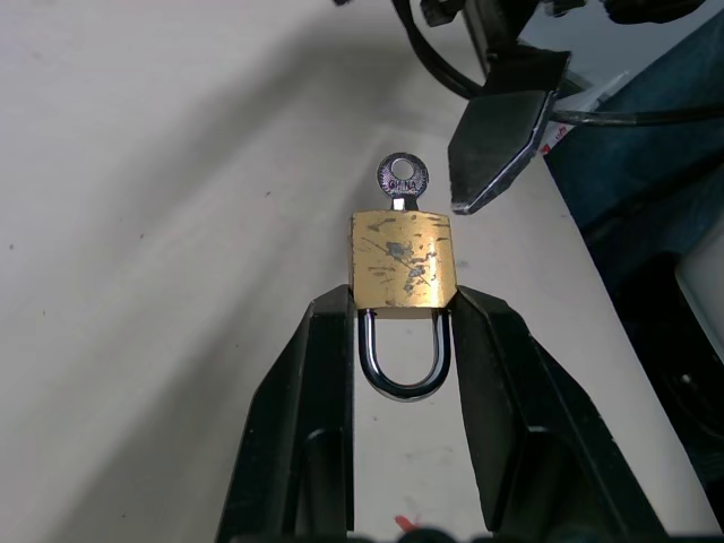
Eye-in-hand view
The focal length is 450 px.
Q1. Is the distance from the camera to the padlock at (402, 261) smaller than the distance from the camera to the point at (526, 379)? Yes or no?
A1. no

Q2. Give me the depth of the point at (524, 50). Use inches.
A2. Its depth is about 6.0 in.

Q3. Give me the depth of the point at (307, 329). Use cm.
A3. It's roughly 8.2 cm from the lens.

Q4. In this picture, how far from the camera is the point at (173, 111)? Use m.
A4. That's 0.190 m.

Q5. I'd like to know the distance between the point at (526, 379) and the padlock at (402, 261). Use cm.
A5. Looks like 3.4 cm.

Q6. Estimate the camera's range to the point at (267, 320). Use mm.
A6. The point at (267, 320) sits about 158 mm away.

